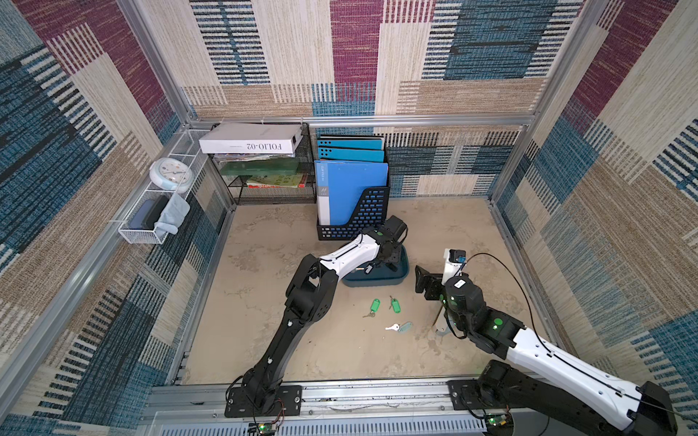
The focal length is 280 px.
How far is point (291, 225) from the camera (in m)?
1.150
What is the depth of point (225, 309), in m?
0.929
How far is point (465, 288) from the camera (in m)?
0.572
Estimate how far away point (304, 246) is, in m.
1.084
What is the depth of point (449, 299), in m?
0.590
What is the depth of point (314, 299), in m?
0.592
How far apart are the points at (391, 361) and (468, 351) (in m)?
0.237
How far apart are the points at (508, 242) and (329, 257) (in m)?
0.831
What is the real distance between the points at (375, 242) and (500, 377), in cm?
43.2
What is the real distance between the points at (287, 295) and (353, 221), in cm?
44.5
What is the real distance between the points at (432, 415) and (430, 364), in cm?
12.5
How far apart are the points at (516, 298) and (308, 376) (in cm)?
72.3
